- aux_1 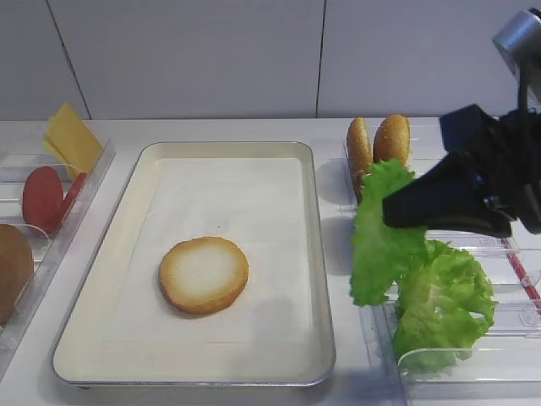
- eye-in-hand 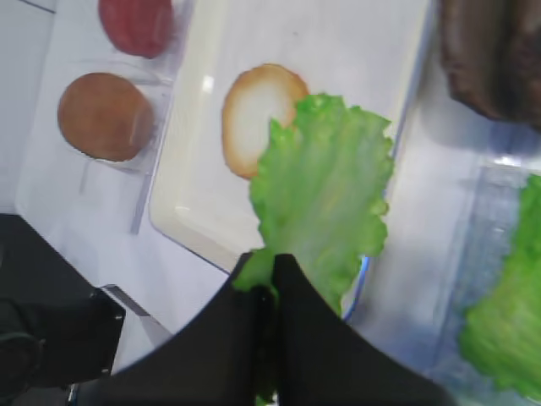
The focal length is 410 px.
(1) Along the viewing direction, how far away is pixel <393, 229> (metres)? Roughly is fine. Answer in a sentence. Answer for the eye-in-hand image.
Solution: I'd say 0.27 m.
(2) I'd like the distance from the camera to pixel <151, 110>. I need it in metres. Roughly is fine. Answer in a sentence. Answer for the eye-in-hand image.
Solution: That's 0.47 m.
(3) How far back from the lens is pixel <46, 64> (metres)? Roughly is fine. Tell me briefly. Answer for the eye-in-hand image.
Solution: About 0.75 m from the camera.
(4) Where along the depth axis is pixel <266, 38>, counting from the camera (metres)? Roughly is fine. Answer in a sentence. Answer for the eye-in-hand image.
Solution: Pixel <266, 38> sits about 0.36 m away.
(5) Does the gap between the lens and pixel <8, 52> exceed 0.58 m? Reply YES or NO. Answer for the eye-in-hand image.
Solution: YES
